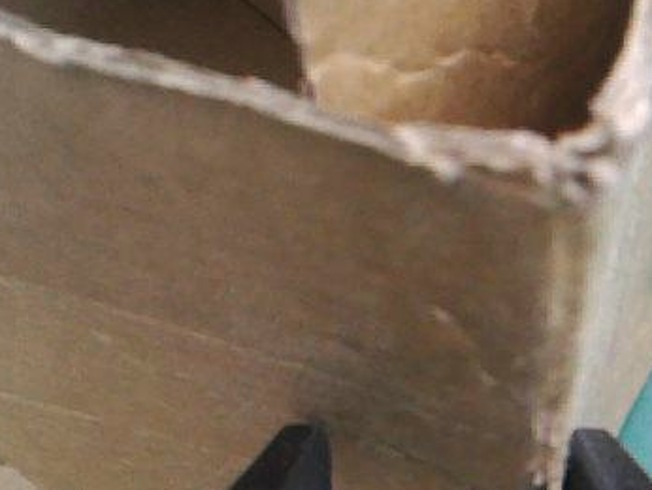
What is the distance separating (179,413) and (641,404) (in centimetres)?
14.5

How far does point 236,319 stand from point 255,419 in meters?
0.027

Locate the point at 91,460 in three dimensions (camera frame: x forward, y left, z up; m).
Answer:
(0.186, 0.044, -0.041)

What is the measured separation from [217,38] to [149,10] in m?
0.025

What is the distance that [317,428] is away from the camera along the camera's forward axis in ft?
0.385

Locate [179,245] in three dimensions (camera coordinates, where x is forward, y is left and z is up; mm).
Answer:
(106, 16, 0)

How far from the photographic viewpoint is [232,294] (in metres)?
0.109

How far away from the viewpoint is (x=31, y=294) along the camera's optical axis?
0.132 metres

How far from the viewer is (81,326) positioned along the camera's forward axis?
0.134 metres

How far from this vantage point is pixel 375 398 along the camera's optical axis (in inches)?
4.52

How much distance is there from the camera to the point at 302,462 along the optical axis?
0.345 ft

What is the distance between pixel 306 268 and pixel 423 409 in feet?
0.085

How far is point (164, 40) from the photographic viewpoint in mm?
313

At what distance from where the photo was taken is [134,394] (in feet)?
0.485

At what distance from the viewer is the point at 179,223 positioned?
10.2 centimetres

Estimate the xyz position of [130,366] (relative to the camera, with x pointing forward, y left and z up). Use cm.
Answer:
(13.9, 2.8, -1.8)

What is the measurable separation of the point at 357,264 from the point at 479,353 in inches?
0.64

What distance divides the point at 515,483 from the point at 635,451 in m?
0.137
